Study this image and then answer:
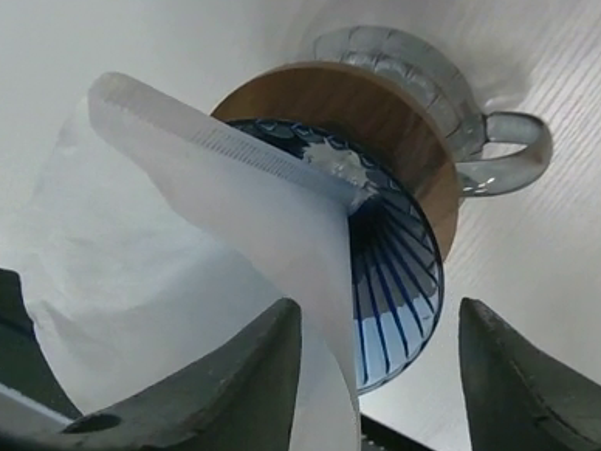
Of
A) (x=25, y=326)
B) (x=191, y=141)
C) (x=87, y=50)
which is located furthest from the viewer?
(x=25, y=326)

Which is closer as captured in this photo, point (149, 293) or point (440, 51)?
point (149, 293)

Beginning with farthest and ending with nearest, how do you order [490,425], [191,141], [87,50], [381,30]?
[87,50], [381,30], [191,141], [490,425]

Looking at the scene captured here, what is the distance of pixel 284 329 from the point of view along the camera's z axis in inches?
4.95

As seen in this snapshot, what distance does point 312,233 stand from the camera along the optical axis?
0.160 m

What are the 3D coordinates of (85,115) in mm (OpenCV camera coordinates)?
(-45, -23, 135)

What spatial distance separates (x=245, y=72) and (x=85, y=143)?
0.192 m

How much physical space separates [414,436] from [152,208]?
0.316 m

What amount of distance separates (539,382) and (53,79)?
0.331 meters

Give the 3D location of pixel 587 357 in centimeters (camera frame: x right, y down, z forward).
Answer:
(17.2, 7.9, 34.2)

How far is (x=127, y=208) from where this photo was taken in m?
0.150

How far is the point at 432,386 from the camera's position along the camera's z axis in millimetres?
382

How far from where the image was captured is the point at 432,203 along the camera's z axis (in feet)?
0.671

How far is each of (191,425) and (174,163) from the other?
77 mm

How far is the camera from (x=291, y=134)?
0.546 feet

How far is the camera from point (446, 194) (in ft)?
0.676

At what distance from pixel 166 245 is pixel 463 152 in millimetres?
133

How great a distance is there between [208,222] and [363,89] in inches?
3.28

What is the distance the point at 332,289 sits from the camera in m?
0.155

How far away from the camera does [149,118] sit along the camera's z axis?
139 millimetres

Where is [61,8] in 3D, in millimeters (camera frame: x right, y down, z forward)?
(-122, -111, 331)

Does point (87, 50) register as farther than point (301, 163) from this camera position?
Yes
